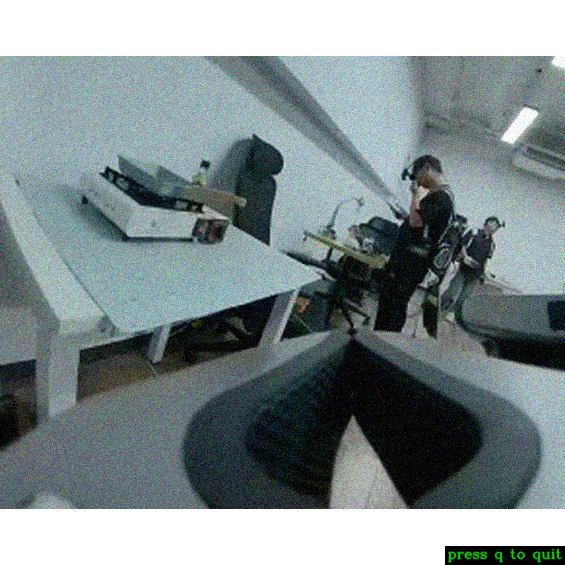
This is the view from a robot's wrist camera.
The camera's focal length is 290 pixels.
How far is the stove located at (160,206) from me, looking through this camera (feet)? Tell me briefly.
It's roughly 2.1 feet from the lens.
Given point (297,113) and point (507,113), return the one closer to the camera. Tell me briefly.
Point (297,113) is in front.
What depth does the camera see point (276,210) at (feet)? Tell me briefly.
Close to 6.1 feet.
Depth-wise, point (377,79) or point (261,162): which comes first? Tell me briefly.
Point (261,162), by the look of it.
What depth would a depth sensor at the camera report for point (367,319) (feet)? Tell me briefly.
Its depth is about 8.8 feet.
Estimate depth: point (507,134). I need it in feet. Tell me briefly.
Approximately 9.2 feet.
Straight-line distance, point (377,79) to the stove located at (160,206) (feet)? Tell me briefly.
6.7 feet or so.
